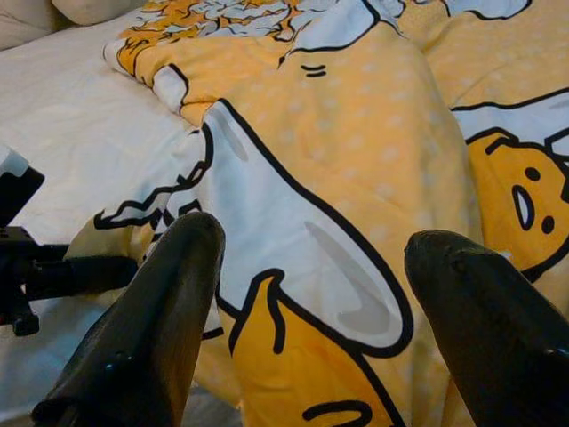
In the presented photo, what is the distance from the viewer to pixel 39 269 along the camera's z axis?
236 millimetres

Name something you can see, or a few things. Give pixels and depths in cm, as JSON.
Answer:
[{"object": "printed cloth", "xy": [355, 179], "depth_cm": 22.9}]

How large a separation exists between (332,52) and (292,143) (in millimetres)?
106

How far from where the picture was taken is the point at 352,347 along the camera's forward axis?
0.657ft

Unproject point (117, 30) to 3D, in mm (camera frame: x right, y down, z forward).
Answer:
(-411, -442, 885)

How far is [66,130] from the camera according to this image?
46.5cm

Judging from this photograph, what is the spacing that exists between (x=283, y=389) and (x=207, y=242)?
0.506 feet

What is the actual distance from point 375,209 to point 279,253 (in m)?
0.065

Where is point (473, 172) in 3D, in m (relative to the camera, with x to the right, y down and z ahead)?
(0.136, -0.027, 0.259)

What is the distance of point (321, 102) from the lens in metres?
0.273

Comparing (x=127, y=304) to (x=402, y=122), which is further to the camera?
(x=402, y=122)

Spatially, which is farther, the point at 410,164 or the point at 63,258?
the point at 63,258

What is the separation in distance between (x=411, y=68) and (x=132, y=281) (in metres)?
0.265

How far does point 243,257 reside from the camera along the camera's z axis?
23.6 cm

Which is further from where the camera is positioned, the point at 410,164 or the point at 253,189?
the point at 253,189

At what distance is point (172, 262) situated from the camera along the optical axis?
2.89 inches

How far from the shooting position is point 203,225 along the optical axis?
0.305 feet

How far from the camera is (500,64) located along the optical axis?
33.5cm
